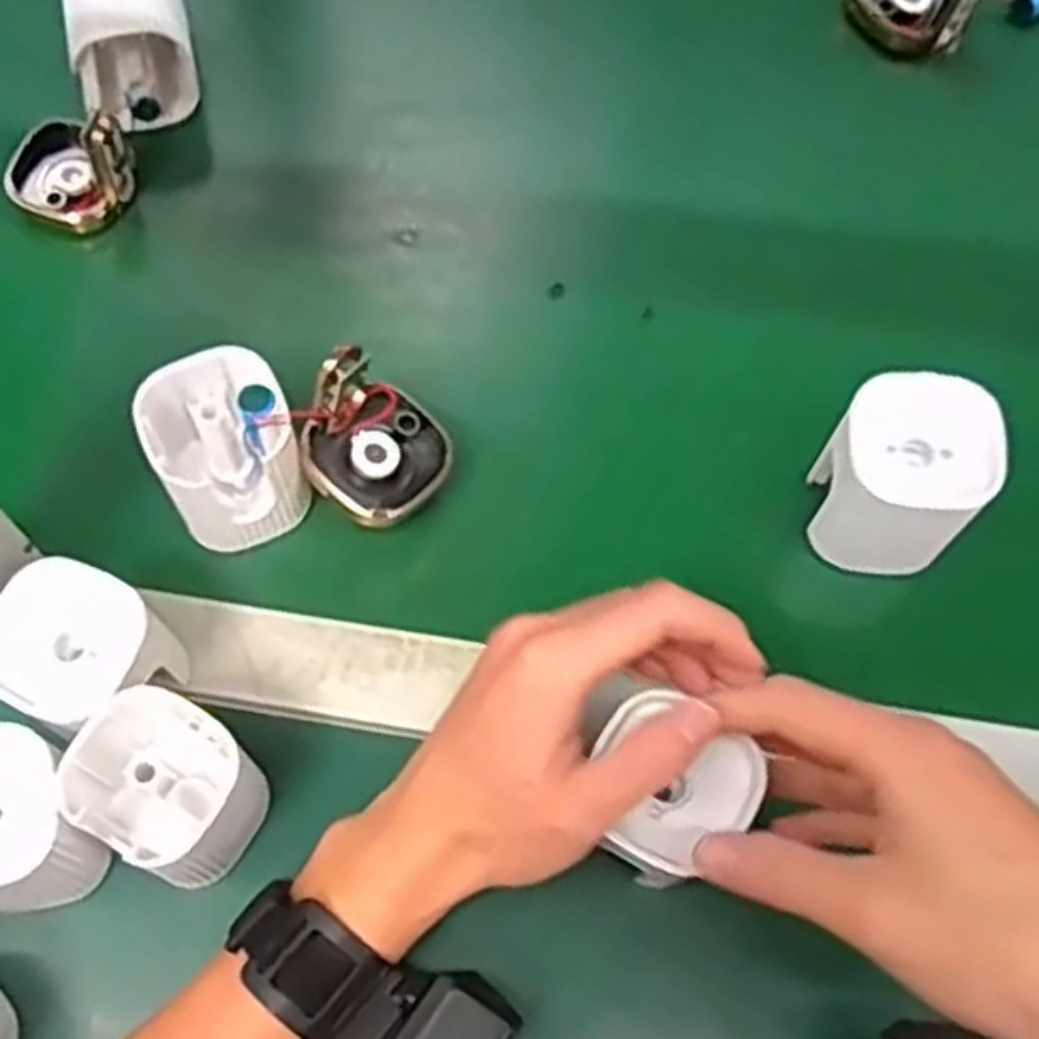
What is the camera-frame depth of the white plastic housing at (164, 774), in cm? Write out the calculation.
Edges: (81, 727), (249, 845)
Physical size across the view ≈ 7.3 cm
Size in pixels = √((249 - 81)² + (845 - 727)²) = 205 px
Focal length ≈ 1140 px
Distance from the camera = focal length · physical size / size in pixels = 1140 · 7.3 / 205 = 40.6 cm
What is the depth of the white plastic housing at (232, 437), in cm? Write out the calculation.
Edges: (186, 356), (261, 545)
Physical size across the view ≈ 8.1 cm
Size in pixels = √((261 - 186)² + (545 - 356)²) = 203 px
Distance from the camera = focal length · physical size / size in pixels = 1140 · 8.1 / 203 = 45.5 cm
